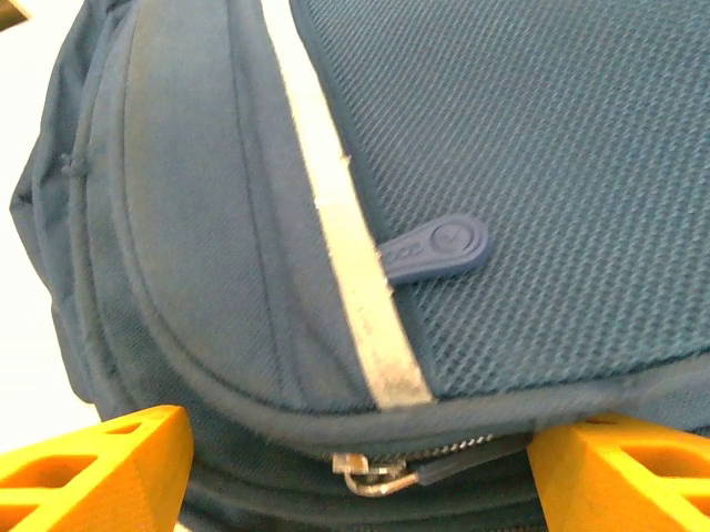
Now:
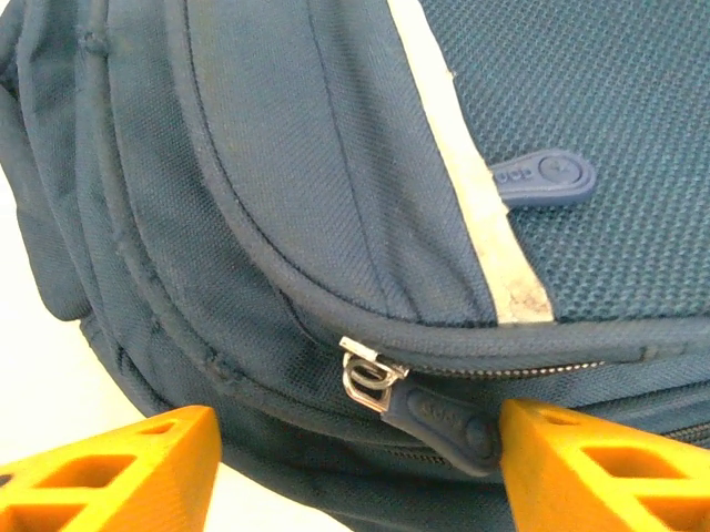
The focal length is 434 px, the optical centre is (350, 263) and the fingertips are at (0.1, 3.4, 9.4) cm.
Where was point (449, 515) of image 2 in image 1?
out of view
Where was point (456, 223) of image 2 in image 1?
[336, 313]
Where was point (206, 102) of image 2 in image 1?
[134, 227]
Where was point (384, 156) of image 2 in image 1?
[285, 252]
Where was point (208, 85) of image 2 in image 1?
[135, 212]
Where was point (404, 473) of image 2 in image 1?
out of view
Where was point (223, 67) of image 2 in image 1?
[151, 190]
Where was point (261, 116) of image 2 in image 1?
[182, 229]
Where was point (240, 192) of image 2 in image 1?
[158, 305]
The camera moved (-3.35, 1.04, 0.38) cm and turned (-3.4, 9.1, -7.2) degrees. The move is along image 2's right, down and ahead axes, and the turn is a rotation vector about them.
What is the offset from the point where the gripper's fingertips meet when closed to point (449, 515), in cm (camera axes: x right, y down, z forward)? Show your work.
Match in image 1: out of view, so can't triangulate
Estimated depth ≈ 10.6 cm
Right of the camera ≈ 2.5 cm
Down from the camera ≈ 6.3 cm
From the fingertips = (right, down, depth) - fingertips = (2.5, 6.3, 10.6) - (0.1, 3.4, 9.4) = (2.4, 2.9, 1.2) cm
Would the fingertips close on that exact spot? no
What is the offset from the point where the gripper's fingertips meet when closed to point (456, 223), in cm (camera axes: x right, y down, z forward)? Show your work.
Match in image 1: (336, 313)
Lens distortion: small
Without the rotation = (336, 313) rotated by (3.4, -9.1, 7.2) degrees = (262, 281)
Parallax in x = 262 - 456 = -194 px
Pixels from centre = 262 - 350 = -88 px
Depth = (focal length · move right - pixels from centre · move ahead) / parallax = (434 · (-3.35) - (-88) · 0.38) / (-194) = (-1453.9 - (-33.44)) / (-194) = -1420.46 / (-194) = 7.3 cm
Right of the camera = (x - centre x) · depth / focal length = (456 - 350) · 7.3 / 434 = 1.8 cm
Down from the camera = (y - centre y) · depth / focal length = (223 - 263) · 7.3 / 434 = -0.7 cm
From the fingertips = (right, down, depth) - fingertips = (1.8, -0.7, 7.3) - (0.1, 3.4, 9.4) = (1.7, -4.1, -2.1) cm
Would the fingertips close on that exact spot? no
